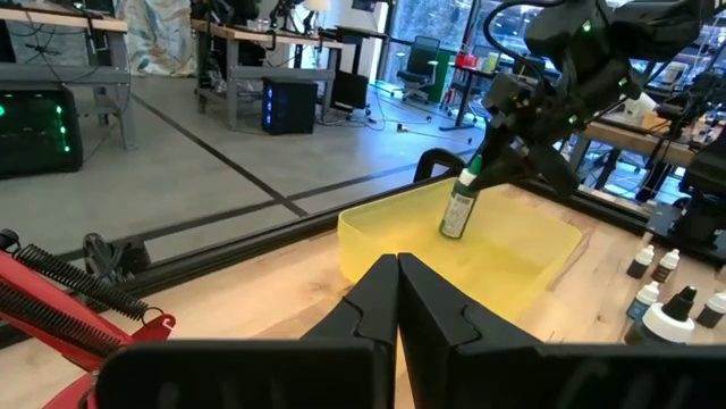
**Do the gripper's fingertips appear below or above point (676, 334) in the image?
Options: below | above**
above

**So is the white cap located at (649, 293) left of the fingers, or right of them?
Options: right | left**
right

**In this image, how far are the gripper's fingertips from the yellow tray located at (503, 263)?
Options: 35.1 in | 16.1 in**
16.1 in

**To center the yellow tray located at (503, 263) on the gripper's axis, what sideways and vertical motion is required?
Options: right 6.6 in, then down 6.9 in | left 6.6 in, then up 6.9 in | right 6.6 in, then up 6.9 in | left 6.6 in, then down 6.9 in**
right 6.6 in, then down 6.9 in

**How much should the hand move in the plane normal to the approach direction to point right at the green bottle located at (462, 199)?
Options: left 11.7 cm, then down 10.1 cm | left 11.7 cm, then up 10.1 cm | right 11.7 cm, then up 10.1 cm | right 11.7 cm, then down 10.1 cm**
right 11.7 cm, then down 10.1 cm

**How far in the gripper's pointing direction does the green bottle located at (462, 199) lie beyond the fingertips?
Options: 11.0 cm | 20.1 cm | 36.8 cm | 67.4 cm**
36.8 cm

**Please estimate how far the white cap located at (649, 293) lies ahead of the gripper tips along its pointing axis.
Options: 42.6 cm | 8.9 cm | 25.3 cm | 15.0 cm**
25.3 cm

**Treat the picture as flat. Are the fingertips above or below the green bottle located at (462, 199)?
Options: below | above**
below

